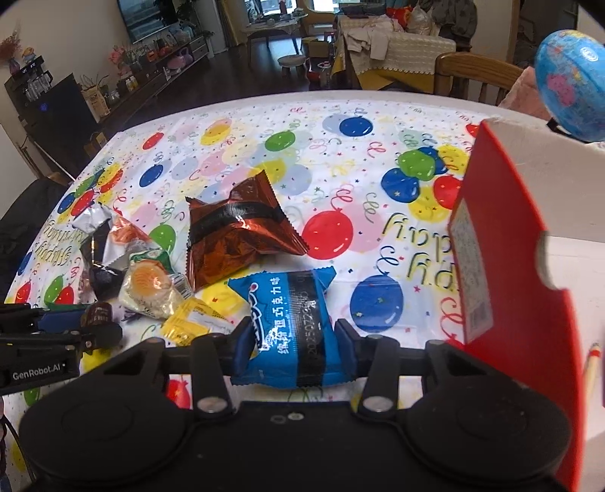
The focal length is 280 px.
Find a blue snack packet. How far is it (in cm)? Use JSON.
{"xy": [297, 346], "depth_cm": 12.4}
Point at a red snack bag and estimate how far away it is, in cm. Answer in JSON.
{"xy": [231, 231], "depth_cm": 19.5}
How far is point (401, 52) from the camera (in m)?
1.292
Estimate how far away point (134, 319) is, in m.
0.214
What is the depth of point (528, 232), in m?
0.099
